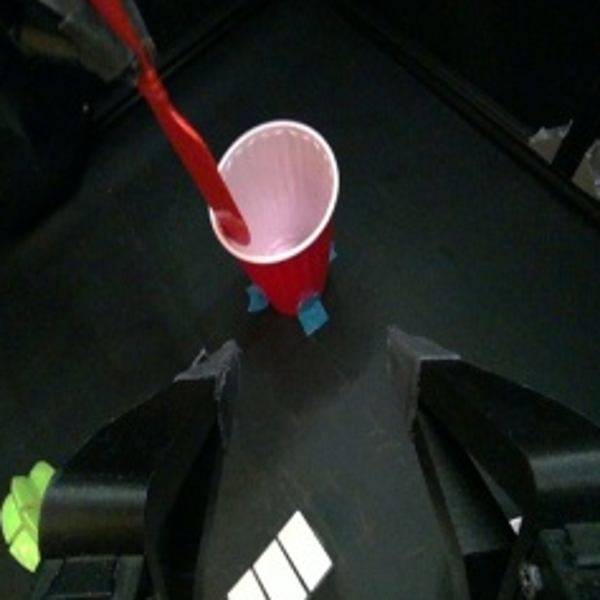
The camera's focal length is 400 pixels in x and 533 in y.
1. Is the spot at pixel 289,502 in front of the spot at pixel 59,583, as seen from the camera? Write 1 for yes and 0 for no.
0
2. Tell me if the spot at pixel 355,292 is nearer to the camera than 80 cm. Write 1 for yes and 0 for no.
1
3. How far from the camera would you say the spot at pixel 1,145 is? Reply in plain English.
Estimated at 42.6 cm.
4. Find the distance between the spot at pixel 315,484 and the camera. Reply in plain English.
It's roughly 31.5 cm from the lens.
